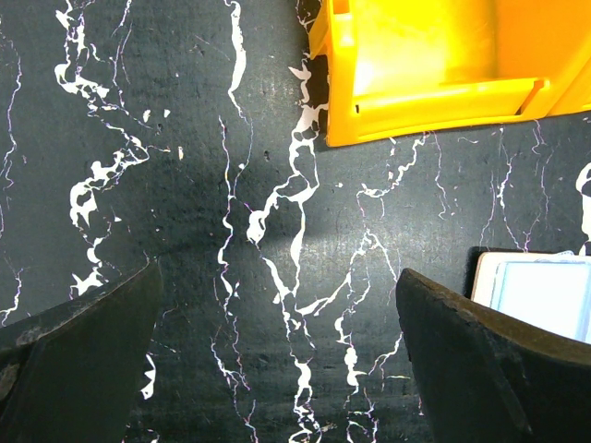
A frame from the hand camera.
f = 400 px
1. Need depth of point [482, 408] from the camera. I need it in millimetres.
I'd estimate 86 mm.
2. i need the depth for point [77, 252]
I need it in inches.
The depth is 9.5 in.
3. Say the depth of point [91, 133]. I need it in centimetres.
It's about 23.0 cm away.
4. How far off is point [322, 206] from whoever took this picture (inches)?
About 9.8 in from the camera.
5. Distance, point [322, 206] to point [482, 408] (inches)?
About 6.8 in, straight-line.
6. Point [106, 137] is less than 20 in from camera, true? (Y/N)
Y.
